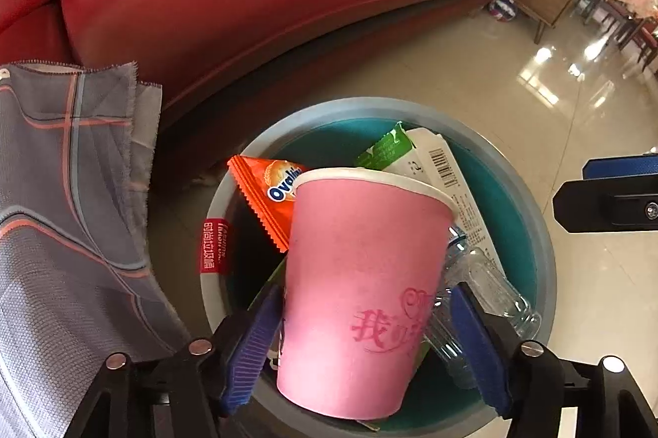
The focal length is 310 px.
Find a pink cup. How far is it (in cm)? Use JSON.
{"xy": [368, 237], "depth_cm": 9.9}
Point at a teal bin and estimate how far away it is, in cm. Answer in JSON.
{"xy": [327, 134], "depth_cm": 21.1}
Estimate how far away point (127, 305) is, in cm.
16.2
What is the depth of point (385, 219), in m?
0.10
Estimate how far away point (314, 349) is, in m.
0.10
